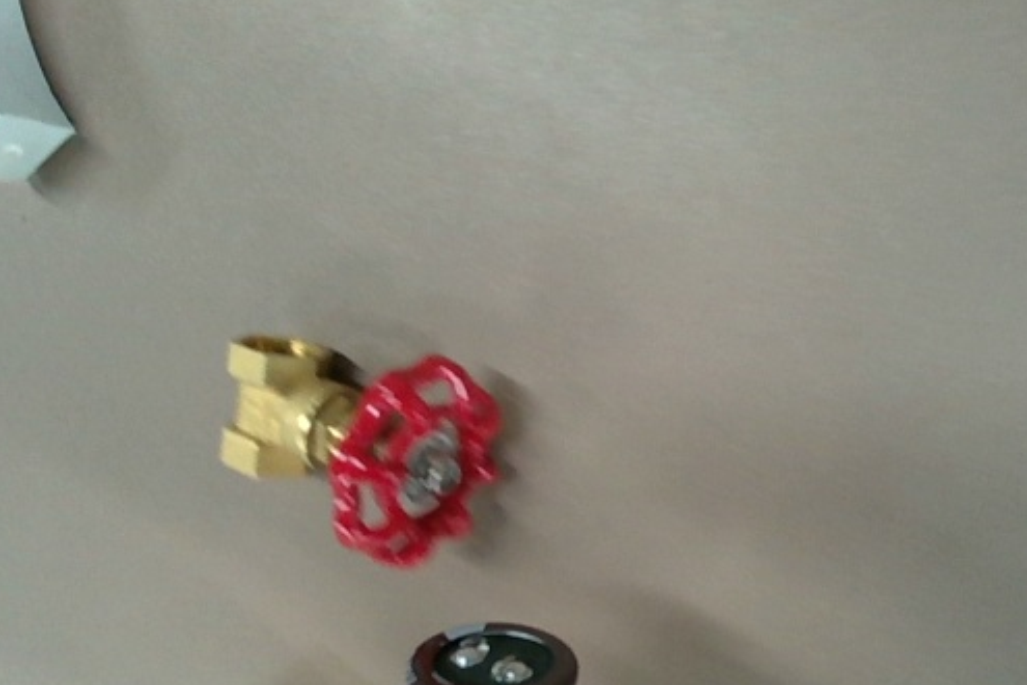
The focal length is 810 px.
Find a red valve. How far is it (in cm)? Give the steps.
Pixel: (411, 457)
Opposite edges: (371, 555), (461, 368)
Apparent size = sqrt((461 - 371)^2 + (555 - 368)^2) = 208 px
Actual size: about 4.9 cm
Depth = focal length * actual size / apparent size = 810 * 4.9 / 208 = 19.1 cm
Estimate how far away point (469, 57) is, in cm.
19.1
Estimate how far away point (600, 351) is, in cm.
20.0
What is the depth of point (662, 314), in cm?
19.3
